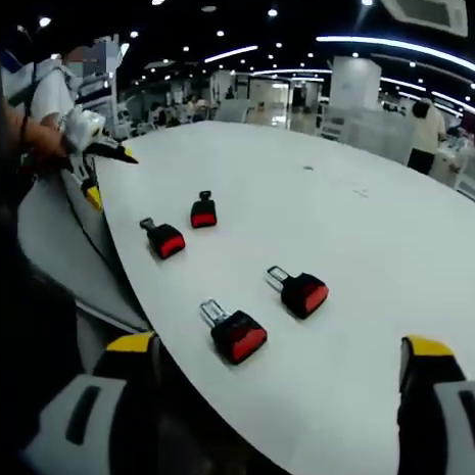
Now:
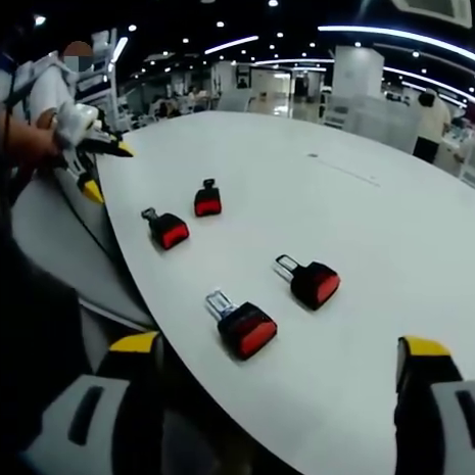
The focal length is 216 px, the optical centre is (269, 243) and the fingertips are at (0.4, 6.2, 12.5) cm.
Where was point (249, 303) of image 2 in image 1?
[241, 312]
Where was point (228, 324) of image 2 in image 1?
[221, 331]
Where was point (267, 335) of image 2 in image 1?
[257, 342]
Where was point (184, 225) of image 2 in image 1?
[180, 236]
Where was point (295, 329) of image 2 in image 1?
[285, 336]
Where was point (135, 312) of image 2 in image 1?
[133, 318]
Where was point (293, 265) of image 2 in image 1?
[284, 275]
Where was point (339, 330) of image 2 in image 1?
[327, 338]
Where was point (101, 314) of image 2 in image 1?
[100, 317]
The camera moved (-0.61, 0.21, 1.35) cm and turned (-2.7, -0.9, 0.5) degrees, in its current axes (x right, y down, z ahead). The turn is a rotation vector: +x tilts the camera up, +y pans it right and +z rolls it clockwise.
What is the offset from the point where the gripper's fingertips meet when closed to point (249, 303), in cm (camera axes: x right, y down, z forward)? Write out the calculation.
Match in image 1: (241, 312)
Lens distortion: small
Without the rotation = (241, 312) rotated by (2.7, 0.9, -0.5) degrees = (245, 301)
Shift in x = 245 − 249 = -4 px, too small to triangulate
Estimated depth ≈ 22.1 cm
Right of the camera ≈ -2.1 cm
Down from the camera ≈ 6.4 cm
From the fingertips = (right, down, depth) − fingertips = (-2.1, 6.4, 22.1) − (0.4, 6.2, 12.5) = (-2.5, 0.2, 9.6) cm
Between the fingers? no
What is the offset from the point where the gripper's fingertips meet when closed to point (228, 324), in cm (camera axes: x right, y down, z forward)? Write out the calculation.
Match in image 1: (221, 331)
Lens distortion: small
Without the rotation = (221, 331) rotated by (2.7, 0.9, -0.5) degrees = (226, 319)
Shift in y = 319 − 324 = -5 px, too small to triangulate
Estimated depth ≈ 20.1 cm
Right of the camera ≈ -4.1 cm
Down from the camera ≈ 8.0 cm
From the fingertips = (right, down, depth) − fingertips = (-4.1, 8.0, 20.1) − (0.4, 6.2, 12.5) = (-4.5, 1.8, 7.6) cm
Between the fingers? no
